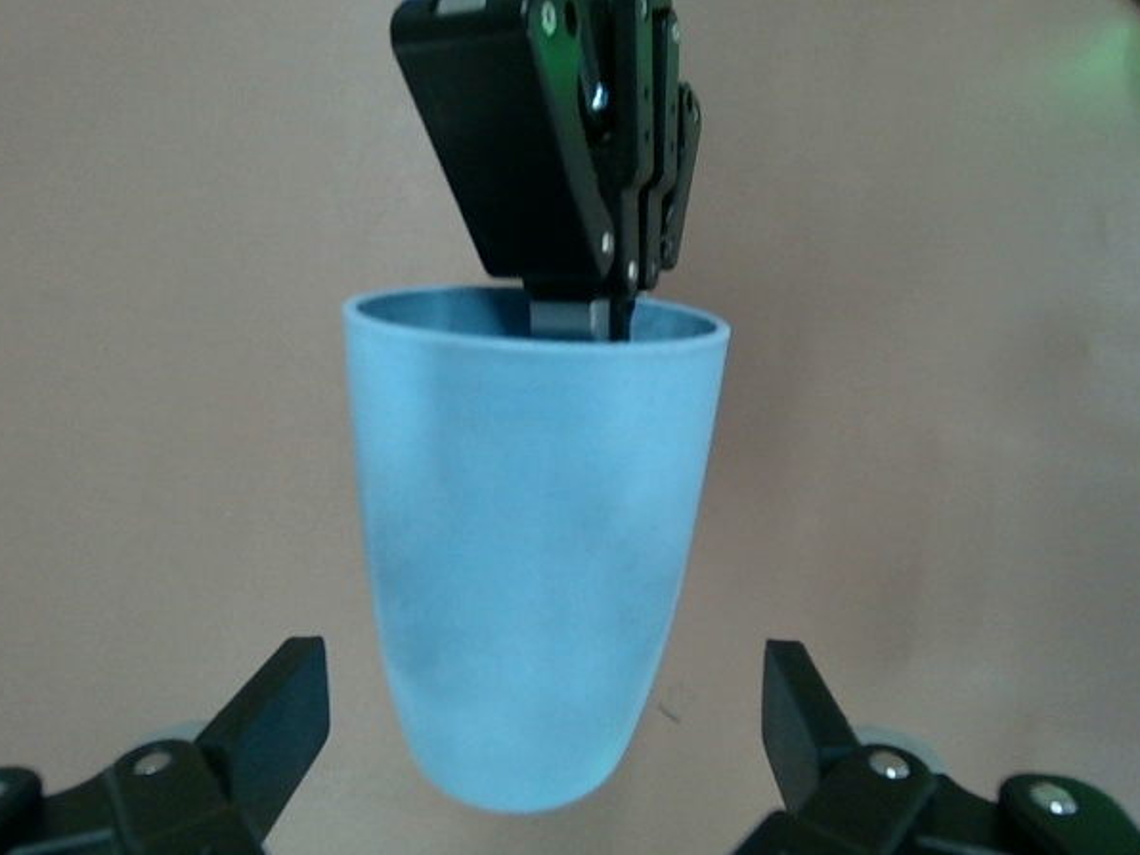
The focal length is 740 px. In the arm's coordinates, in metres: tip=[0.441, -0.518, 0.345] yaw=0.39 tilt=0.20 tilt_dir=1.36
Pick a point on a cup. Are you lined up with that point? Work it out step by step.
Cup: at (532, 467)
Spot straight below the gripper: (541, 666)
Offset right in the image ≈ -0.002 m
Offset up in the image ≈ 0.048 m
Image right, in the arm's axes = (cos(yaw), sin(yaw)) = (cos(0.39), sin(0.39)) = (0.925, 0.380)
Image up, in the arm's axes = (-sin(yaw), cos(yaw)) = (-0.380, 0.925)
Move = offset right · image right + offset up · image up = -0.002 · (0.925, 0.380) + 0.048 · (-0.380, 0.925) = (-0.020, 0.044) m
Target = tip + move = (0.441, -0.518) + (-0.020, 0.044) = (0.421, -0.474) m
Length of the move = √((-0.020)² + 0.044²) = 0.048 m
Lined up (within 0.02 m)? 0.048 ≥ 0.02, so no
